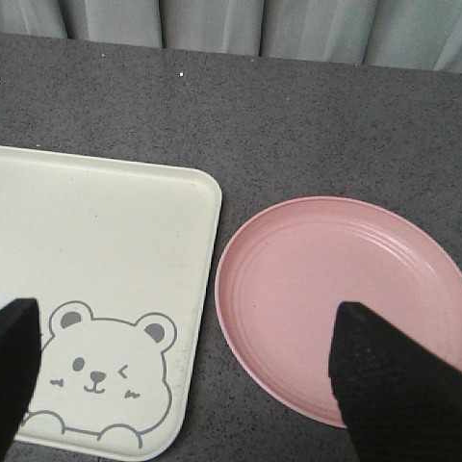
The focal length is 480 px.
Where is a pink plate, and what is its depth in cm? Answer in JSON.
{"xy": [311, 254], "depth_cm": 42.4}
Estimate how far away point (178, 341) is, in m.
0.38
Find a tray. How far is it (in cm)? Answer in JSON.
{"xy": [106, 240], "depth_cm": 43.9}
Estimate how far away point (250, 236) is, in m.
0.42
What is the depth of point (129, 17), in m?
0.61
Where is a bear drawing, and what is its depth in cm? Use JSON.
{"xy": [101, 384], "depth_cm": 36.0}
